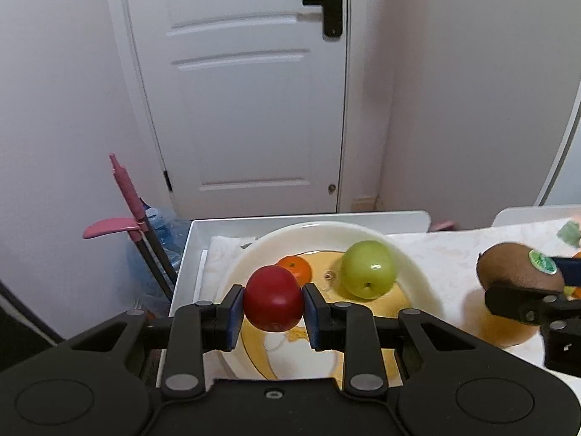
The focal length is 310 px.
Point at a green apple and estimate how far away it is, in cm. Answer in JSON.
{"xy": [368, 274], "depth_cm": 25.8}
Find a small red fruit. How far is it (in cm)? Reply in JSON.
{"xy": [273, 296], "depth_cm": 13.7}
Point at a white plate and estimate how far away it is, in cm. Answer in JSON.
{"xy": [315, 235], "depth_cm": 32.5}
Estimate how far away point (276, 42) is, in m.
0.95
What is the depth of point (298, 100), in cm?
110.0
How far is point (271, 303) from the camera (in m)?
0.14
